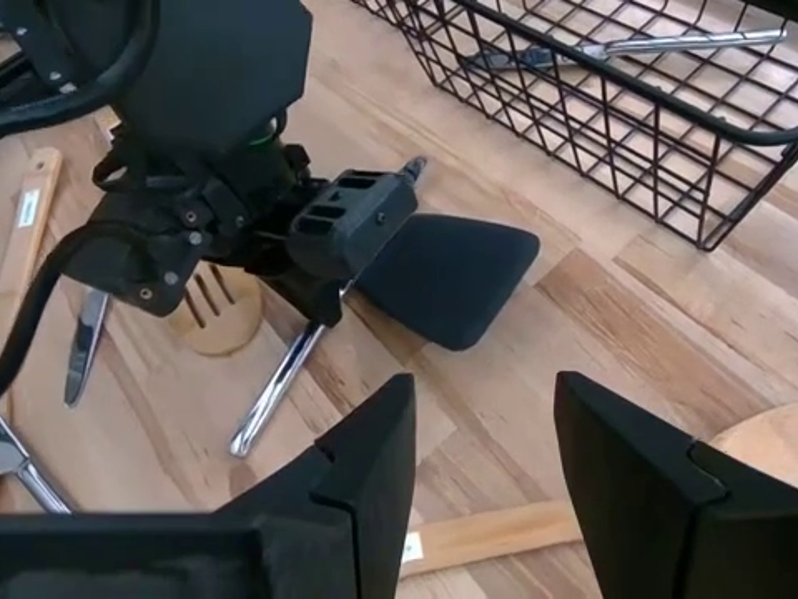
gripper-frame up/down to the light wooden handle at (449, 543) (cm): down 14
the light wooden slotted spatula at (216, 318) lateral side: left
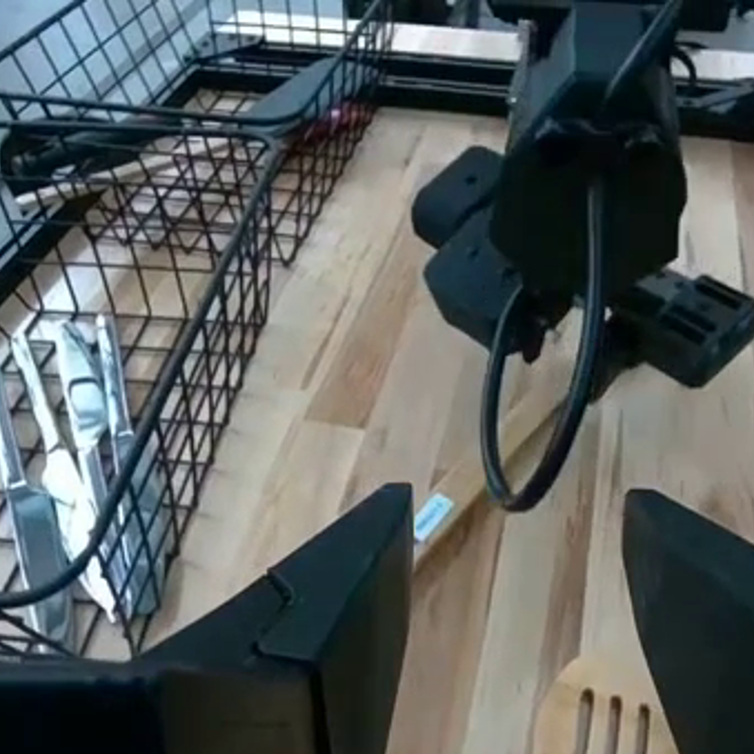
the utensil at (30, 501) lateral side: left
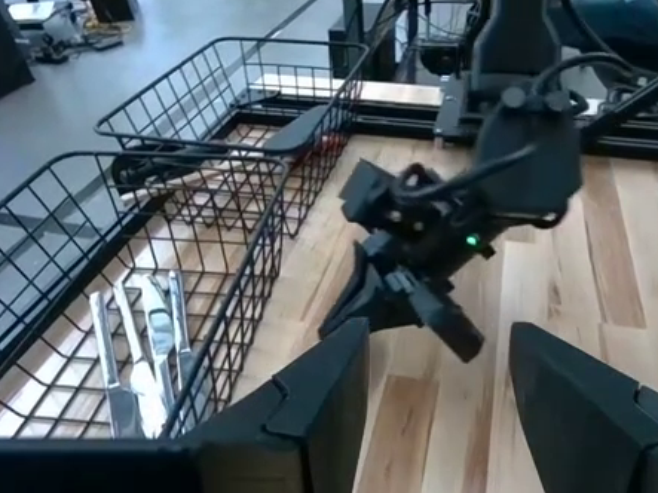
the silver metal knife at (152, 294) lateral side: left
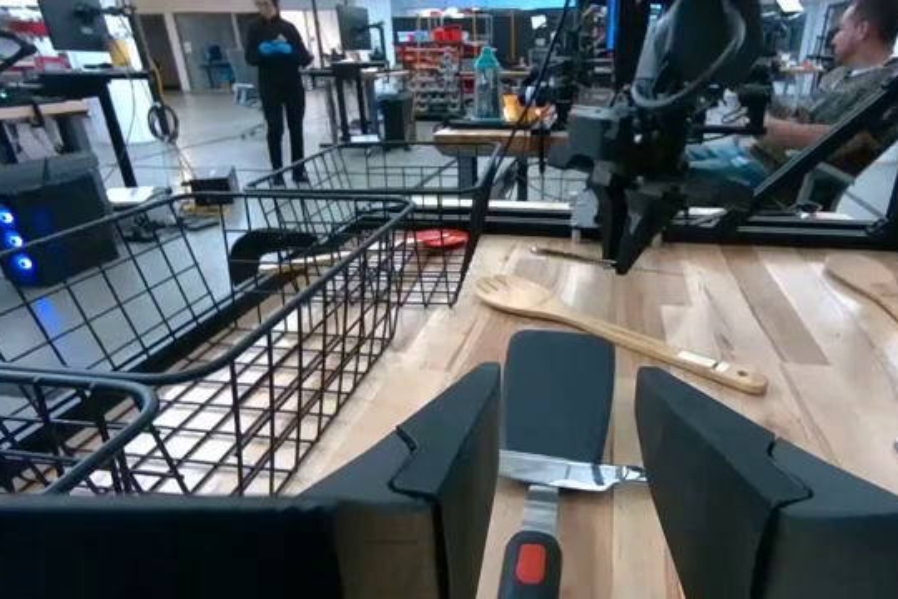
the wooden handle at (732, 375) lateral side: right
